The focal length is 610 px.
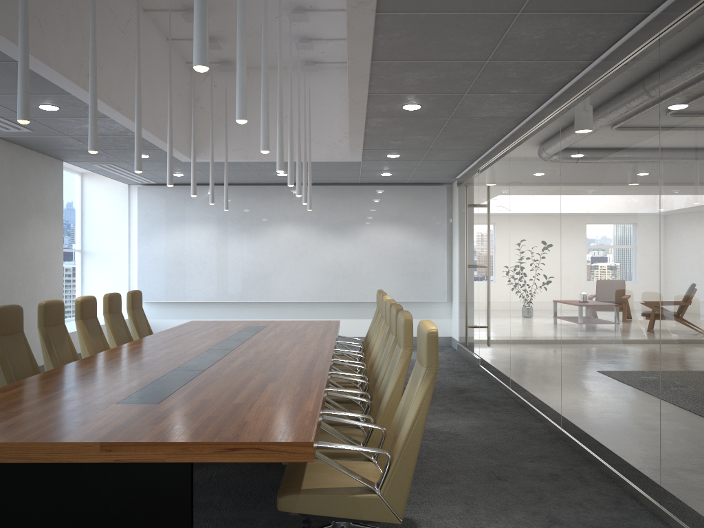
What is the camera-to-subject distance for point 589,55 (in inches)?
200

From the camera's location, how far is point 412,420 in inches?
140

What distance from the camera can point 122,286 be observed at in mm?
13179

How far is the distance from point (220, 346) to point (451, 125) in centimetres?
389

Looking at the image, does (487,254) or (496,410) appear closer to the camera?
(496,410)

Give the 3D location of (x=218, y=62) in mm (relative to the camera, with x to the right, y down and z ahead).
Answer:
(-2120, -3216, 9717)

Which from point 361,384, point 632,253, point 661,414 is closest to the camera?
point 661,414

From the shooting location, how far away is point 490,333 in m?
9.38

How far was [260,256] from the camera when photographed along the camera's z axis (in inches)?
512

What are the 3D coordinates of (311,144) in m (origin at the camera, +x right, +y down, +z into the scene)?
(-0.66, -1.97, 10.02)

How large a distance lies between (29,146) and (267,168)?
12.5 ft

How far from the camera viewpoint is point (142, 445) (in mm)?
2969

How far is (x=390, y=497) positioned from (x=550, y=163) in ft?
14.2

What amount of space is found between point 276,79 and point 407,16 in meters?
6.11

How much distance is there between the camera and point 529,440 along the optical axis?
20.0 ft

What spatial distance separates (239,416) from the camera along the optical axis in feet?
11.4

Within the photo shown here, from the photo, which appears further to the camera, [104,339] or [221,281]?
[221,281]

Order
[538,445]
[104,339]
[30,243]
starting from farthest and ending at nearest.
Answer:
[30,243]
[104,339]
[538,445]

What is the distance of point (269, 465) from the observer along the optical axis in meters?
5.34

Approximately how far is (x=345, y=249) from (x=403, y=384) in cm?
873

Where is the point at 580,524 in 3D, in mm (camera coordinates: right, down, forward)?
(1547, 1761, 4127)

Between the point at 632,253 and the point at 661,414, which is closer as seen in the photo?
the point at 661,414

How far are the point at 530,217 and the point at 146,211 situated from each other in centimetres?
870
